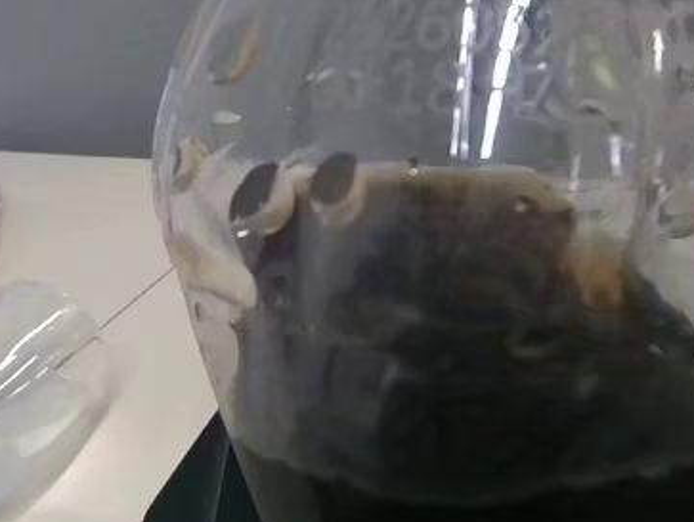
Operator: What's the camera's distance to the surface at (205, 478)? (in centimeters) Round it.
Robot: 7 centimeters.
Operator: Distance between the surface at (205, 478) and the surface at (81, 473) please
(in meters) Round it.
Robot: 0.25 meters.
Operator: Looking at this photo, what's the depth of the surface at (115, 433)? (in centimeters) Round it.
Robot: 32 centimeters.
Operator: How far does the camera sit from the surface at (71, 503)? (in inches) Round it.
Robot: 11 inches.
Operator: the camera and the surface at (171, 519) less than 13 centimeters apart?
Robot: Yes.
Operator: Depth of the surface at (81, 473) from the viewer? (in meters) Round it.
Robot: 0.30 meters.
